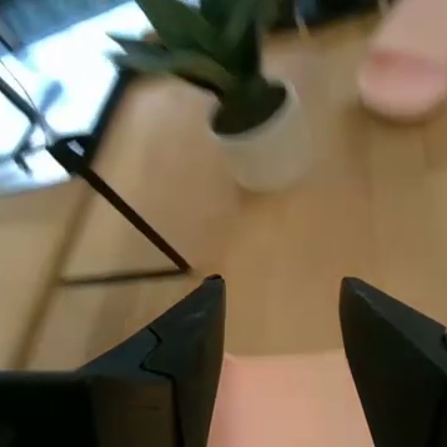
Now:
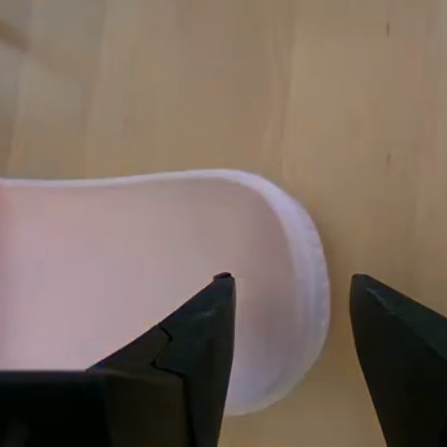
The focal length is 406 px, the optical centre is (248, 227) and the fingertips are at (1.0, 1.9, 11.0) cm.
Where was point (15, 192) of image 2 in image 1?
[243, 365]
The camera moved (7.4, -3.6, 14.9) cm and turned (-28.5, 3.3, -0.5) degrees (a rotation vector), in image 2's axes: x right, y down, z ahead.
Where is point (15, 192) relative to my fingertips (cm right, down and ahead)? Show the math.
Same point in image 1: (243, 365)
Lens distortion: small
Without the rotation = (243, 365) rotated by (28.5, -3.3, 0.5) degrees = (219, 157)
Disparity in x = 219 - 15 = 204 px
Pixels from centre = 219 - 248 = -29 px
Depth = (focal length * move right - pixels from centre * move ahead) / disparity = (406 * 7.4 - (-29) * 14.9) / 204 = (3004.4 - (-432.1)) / 204 = 3436.5 / 204 = 16.8 cm
Right of the camera = (x - centre x) * depth / focal length = (15 - 248) * 16.8 / 406 = -9.6 cm
Down from the camera = (y - centre y) * depth / focal length = (192 - 227) * 16.8 / 406 = -1.4 cm
Offset = (right, down, depth) - fingertips = (-9.6, -1.4, 16.8) - (1.0, 1.9, 11.0) = (-10.6, -3.3, 5.8) cm
Would closing now pinch that exact spot? no
